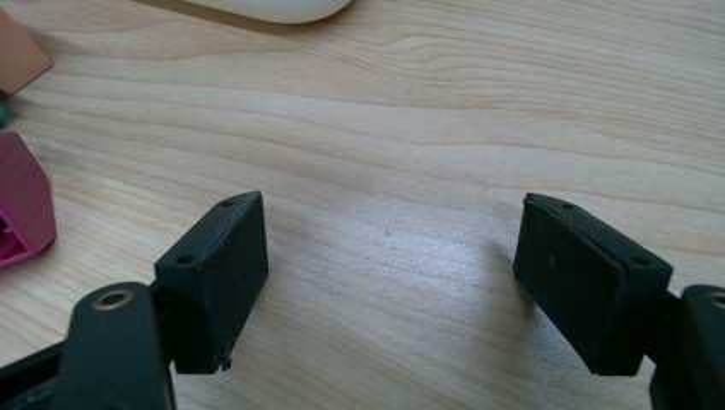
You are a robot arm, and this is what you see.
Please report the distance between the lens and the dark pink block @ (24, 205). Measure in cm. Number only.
10.0
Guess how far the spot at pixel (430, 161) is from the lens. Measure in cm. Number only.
12.2
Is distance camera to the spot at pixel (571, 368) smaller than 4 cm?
No
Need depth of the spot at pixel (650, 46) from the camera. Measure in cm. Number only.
14.9
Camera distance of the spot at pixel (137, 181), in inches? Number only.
4.6
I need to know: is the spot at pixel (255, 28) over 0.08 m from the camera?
Yes
